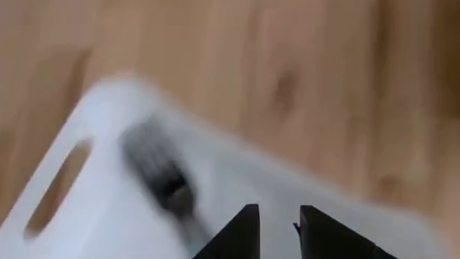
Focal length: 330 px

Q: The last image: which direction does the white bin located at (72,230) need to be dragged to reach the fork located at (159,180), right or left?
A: Right
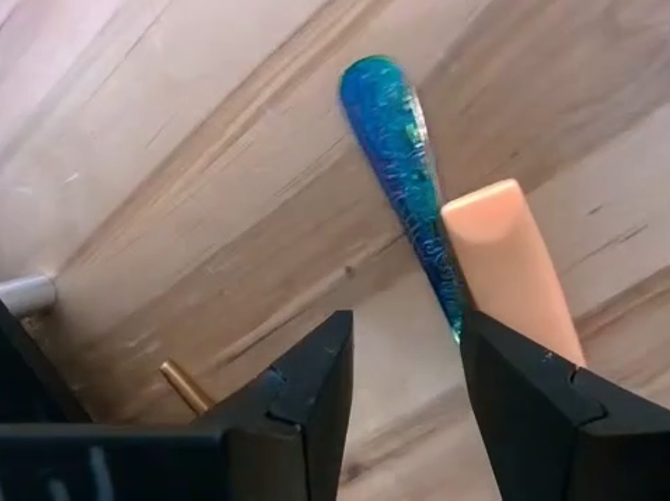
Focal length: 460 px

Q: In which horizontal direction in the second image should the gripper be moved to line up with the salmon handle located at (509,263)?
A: Right
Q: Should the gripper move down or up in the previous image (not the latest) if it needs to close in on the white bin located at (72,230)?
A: Down
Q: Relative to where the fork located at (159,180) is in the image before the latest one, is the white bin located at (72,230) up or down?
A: Down
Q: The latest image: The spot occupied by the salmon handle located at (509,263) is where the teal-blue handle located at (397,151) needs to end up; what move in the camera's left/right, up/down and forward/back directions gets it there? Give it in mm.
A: Right 25 millimeters / down 28 millimeters / back 9 millimeters
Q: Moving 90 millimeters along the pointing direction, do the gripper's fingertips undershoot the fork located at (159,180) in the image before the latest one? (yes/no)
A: Yes
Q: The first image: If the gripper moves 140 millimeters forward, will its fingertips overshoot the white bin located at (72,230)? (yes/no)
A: Yes
